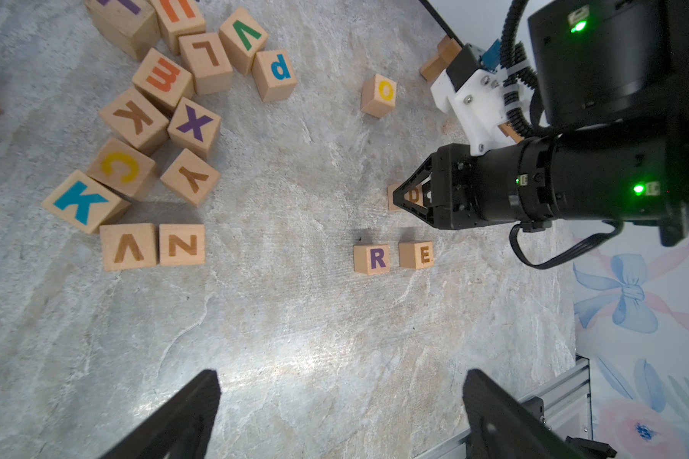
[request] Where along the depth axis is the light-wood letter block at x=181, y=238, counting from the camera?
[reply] 19.5 cm
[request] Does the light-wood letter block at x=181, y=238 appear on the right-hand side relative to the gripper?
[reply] No
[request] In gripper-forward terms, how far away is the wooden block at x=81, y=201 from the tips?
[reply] 9.8 cm
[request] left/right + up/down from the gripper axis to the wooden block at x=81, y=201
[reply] 17.2 cm left; 3.0 cm up
